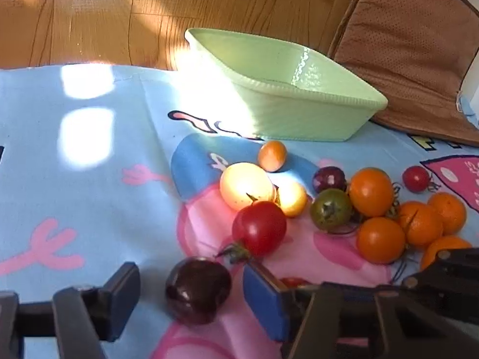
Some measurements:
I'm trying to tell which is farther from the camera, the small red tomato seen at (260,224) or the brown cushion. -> brown cushion
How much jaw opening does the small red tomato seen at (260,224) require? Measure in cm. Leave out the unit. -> 2.8
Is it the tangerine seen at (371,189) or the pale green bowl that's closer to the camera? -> tangerine
